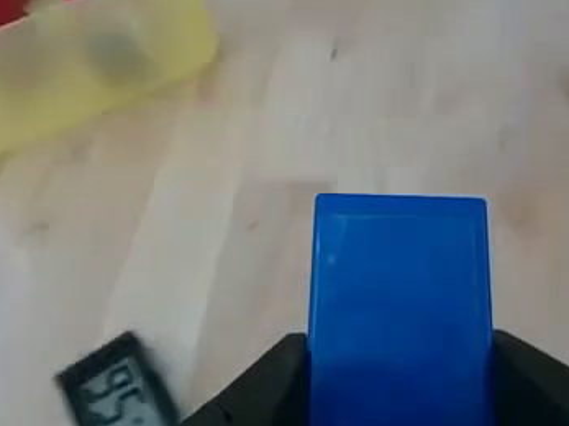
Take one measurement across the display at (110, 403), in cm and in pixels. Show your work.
True size ≈ 3.5 cm
Opposite edges: (76, 423), (161, 376)
Apparent size = sqrt((161 - 76)^2 + (423 - 376)^2) = 97 px
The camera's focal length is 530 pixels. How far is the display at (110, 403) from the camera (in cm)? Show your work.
Depth = focal length * true size / apparent size = 530 * 3.5 / 97 = 19.1 cm
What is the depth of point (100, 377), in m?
0.207
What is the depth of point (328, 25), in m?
0.316
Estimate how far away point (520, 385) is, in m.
0.085
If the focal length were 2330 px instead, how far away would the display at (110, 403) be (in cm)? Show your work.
Depth = focal length * true size / apparent size = 2330 * 3.5 / 97 = 84.1 cm
